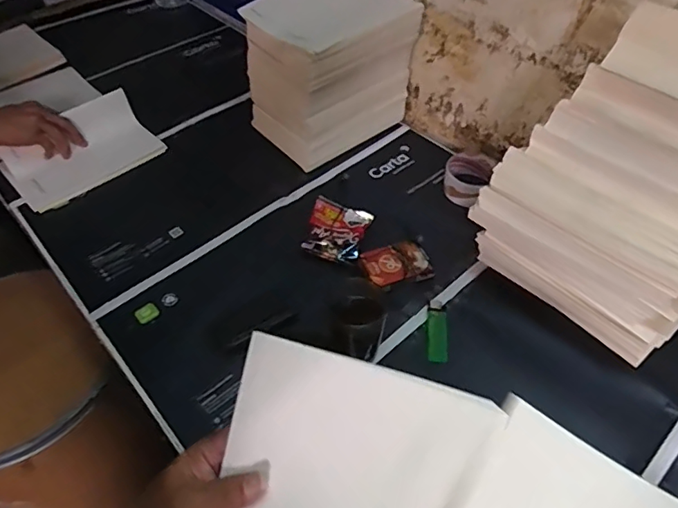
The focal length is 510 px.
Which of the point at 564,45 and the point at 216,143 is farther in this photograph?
the point at 216,143

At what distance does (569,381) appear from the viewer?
61.7 cm

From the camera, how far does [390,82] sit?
0.85 meters

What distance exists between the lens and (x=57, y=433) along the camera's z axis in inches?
32.79

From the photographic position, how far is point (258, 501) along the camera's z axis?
0.35 metres

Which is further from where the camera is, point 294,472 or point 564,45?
point 564,45

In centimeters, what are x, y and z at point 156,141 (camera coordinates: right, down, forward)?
(-33.3, -20.7, 93.0)

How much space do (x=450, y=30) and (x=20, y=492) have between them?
3.400 feet

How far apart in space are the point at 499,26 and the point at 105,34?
1083mm

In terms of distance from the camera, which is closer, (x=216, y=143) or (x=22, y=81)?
(x=216, y=143)

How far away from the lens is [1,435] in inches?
31.94

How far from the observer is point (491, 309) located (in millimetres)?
680

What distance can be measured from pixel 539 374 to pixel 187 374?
471mm

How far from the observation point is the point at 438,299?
2.207 feet

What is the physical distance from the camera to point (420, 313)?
0.66 meters

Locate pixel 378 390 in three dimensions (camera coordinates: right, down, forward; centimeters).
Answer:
(2.6, 8.9, 34.3)

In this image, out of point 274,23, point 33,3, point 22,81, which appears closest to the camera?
point 274,23

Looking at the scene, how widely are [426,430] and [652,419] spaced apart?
15.04 inches

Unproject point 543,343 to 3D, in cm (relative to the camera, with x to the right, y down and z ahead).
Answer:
(25.6, 11.2, 65.2)

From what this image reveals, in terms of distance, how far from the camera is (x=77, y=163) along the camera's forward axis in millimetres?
885

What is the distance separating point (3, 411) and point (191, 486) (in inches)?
25.48

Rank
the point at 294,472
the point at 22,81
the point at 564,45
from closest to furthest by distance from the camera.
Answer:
the point at 294,472, the point at 564,45, the point at 22,81

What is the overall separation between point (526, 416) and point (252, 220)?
0.54 meters
